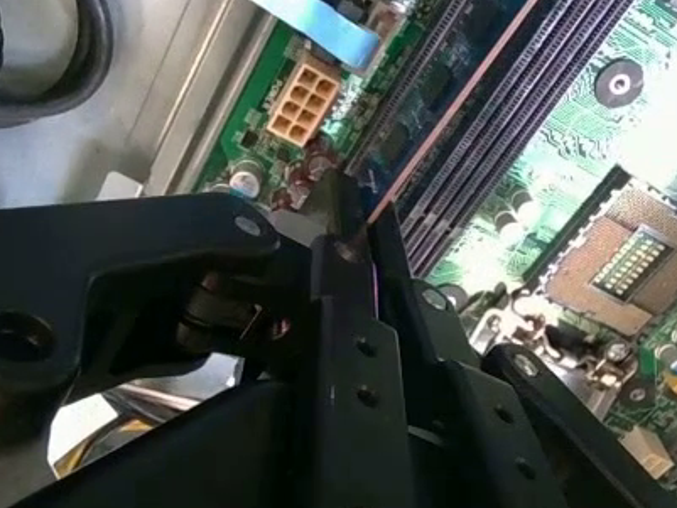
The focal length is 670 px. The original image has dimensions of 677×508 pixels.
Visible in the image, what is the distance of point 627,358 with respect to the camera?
0.209 meters

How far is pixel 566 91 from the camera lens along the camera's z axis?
16.5cm

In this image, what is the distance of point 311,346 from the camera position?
0.094 metres

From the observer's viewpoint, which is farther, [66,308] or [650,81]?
[650,81]

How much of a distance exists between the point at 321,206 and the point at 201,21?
6.4cm

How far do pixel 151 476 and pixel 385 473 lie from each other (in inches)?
0.96

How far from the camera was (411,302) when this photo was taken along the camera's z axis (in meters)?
0.121

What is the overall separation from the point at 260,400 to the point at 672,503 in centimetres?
6.0

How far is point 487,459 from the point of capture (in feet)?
0.268

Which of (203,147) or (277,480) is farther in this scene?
(203,147)

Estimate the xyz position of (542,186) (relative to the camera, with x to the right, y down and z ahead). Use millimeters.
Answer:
(55, -18, 179)

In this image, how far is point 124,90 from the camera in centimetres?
17.6

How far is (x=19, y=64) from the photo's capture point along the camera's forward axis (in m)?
0.172

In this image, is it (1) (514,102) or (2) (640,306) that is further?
(2) (640,306)

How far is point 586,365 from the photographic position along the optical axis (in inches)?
8.05

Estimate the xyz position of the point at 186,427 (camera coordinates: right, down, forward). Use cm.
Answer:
(-1.7, 2.0, 7.7)

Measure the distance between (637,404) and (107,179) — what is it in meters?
0.180

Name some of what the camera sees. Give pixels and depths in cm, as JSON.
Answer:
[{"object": "ram", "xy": [502, 53], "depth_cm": 15.5}, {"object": "open socket", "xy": [628, 262], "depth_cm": 19.1}]
